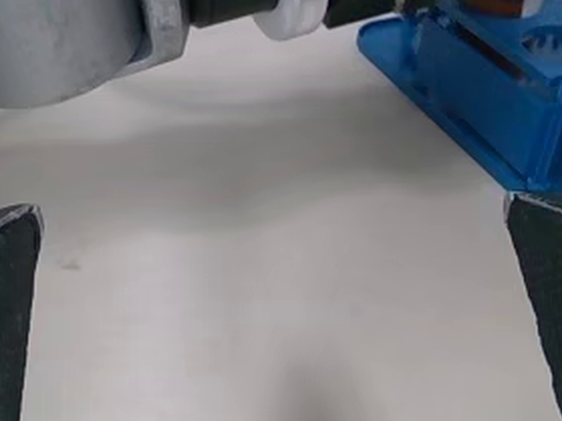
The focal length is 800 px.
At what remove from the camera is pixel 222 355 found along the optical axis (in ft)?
0.650

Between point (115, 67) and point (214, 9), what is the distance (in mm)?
29

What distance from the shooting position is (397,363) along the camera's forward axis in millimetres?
201

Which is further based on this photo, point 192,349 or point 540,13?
point 540,13

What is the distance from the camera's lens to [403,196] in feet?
0.840

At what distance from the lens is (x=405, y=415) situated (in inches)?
7.41

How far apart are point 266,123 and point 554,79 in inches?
3.82

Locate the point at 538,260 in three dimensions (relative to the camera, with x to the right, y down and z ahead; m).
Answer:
(0.031, 0.006, 0.098)

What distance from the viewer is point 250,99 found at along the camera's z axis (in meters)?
0.295

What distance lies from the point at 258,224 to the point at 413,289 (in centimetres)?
4.9

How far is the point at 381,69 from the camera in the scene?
0.308 metres

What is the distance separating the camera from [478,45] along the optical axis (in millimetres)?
261

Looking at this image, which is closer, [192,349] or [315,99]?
[192,349]

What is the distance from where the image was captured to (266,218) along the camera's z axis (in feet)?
0.789

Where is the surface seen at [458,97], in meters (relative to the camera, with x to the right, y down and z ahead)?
(0.059, -0.038, 0.272)

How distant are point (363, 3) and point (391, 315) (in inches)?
3.27

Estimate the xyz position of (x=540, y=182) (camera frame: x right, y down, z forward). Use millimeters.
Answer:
(79, -9, 250)

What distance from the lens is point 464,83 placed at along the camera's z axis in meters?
0.267

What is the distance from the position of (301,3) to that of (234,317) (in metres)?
0.082

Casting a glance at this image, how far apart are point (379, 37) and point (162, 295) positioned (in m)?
0.151
